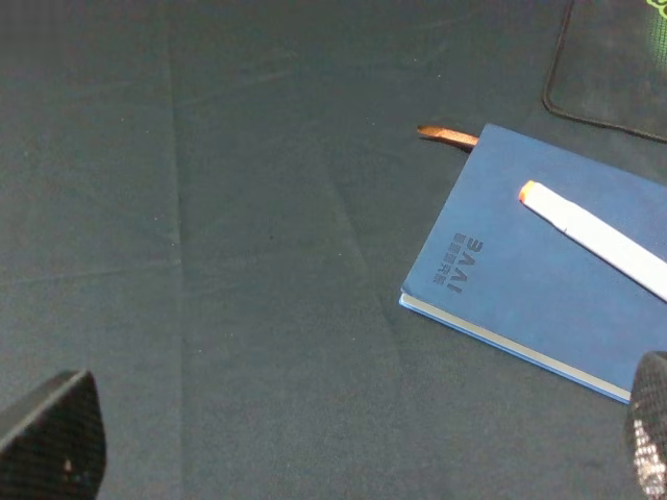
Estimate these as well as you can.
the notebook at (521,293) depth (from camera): 37.6 centimeters
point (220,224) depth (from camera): 42.3 centimeters
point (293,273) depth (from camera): 40.3 centimeters
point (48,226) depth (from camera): 42.1 centimeters
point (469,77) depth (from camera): 49.5 centimeters
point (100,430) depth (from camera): 9.6 centimeters
